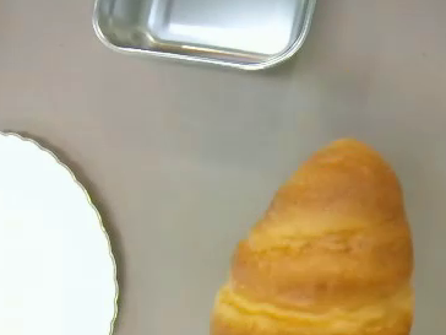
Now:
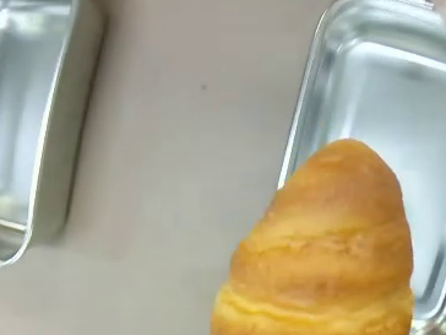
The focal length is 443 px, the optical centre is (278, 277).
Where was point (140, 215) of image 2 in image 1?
[388, 41]
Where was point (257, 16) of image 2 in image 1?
out of view
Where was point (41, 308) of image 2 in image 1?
[253, 145]
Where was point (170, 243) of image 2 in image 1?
[421, 70]
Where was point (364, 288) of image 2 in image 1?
moved
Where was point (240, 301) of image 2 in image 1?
moved
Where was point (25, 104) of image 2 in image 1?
out of view
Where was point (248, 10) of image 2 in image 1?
out of view
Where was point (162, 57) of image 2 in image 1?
out of view
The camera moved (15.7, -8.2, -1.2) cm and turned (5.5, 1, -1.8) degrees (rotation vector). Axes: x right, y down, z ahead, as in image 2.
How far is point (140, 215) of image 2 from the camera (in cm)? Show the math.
Same point in image 1: (388, 41)
Lens distortion: too large to triangulate
Estimated depth ~ 27.2 cm
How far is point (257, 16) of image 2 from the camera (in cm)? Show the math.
Same point in image 1: out of view, so can't triangulate
Estimated depth ~ 23.6 cm
